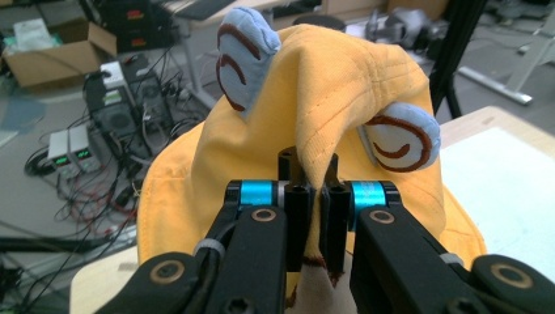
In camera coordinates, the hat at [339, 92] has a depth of 97 millimetres.
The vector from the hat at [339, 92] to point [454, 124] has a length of 708 millimetres.
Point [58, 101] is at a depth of 1955 millimetres.
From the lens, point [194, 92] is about 1855 millimetres away.
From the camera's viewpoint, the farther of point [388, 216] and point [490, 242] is point [490, 242].
